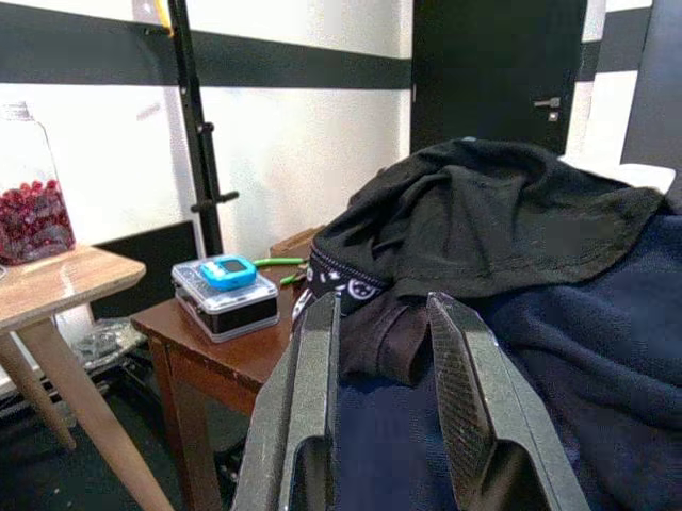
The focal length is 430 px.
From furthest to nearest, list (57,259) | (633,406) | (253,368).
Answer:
(57,259)
(253,368)
(633,406)

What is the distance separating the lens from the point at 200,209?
1480mm

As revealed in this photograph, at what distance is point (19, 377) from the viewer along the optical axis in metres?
0.965

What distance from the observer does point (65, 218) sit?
71.5cm

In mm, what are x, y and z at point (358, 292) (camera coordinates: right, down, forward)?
(9, 22, 224)

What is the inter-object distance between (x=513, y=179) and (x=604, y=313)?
9.8cm

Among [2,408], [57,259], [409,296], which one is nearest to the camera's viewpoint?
[409,296]

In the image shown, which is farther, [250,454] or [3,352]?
[3,352]

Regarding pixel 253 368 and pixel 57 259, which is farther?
pixel 57 259

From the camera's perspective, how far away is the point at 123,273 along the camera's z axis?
0.629 m

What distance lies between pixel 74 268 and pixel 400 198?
1.972 feet

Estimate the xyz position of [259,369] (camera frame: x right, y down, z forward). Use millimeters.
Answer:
(-80, 118, 421)

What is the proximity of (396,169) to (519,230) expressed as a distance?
0.088 metres

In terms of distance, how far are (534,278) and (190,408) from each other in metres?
0.506

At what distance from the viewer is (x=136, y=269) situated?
638mm

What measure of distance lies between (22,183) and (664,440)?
0.815 metres

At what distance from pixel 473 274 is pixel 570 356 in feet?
0.181

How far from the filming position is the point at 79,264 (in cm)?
67.1

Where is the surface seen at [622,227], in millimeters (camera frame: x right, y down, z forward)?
(123, -10, 188)

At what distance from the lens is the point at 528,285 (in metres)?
0.186

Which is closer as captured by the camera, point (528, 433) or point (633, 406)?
point (528, 433)

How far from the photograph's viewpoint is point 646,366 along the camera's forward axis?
14.7cm

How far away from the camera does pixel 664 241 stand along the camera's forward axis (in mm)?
175
